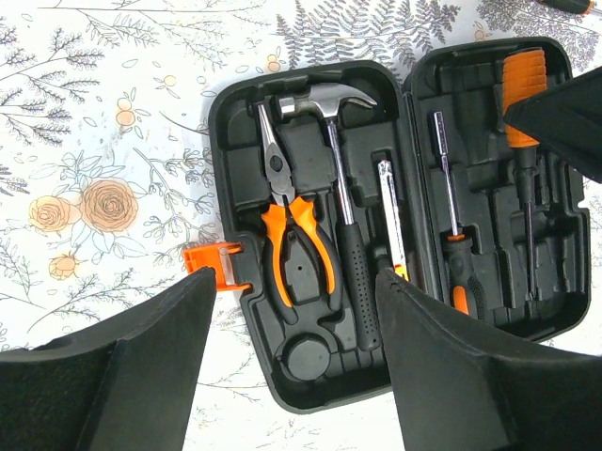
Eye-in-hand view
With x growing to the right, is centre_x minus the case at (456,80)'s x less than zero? yes
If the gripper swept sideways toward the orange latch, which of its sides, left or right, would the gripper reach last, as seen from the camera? left
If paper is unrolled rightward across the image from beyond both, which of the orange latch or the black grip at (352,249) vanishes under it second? the black grip
